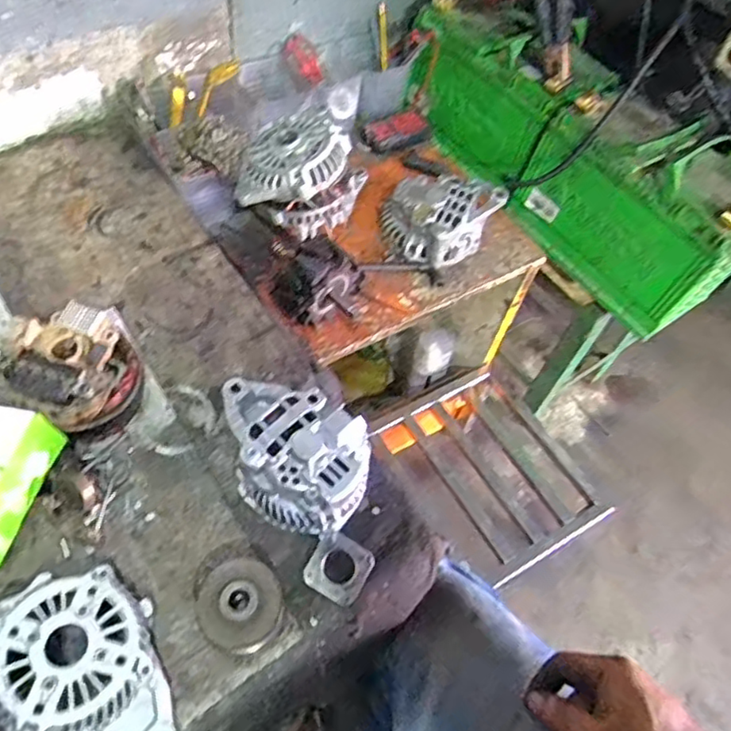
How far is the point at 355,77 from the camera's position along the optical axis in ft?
3.132

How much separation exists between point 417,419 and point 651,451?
525mm

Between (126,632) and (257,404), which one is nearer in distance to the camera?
(126,632)

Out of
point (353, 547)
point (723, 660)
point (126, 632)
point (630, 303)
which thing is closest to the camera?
point (126, 632)

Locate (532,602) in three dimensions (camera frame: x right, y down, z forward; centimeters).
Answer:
(28.5, 40.5, 112.5)

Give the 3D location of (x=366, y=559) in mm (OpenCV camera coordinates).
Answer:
(0, 168, 560)

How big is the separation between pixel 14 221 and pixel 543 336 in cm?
104.3

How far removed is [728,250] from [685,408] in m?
0.611

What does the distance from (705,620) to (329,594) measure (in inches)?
35.23

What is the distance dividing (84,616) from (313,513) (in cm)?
19.4

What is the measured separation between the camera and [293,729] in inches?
23.98

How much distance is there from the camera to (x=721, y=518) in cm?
122.9

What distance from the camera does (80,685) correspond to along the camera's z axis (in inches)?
17.97

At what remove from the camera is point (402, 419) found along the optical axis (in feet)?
3.347

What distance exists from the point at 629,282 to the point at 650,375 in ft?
1.794

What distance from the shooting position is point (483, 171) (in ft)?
3.460

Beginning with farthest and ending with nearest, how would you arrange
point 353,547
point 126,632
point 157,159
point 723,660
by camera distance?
1. point 723,660
2. point 157,159
3. point 353,547
4. point 126,632

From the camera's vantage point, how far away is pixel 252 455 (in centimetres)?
55.0

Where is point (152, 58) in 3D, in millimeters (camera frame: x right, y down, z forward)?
(-302, -436, 860)

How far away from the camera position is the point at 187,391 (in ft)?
2.097

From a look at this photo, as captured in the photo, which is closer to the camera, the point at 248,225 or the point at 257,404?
the point at 257,404

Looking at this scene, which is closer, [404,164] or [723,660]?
[404,164]

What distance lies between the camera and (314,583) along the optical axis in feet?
1.802
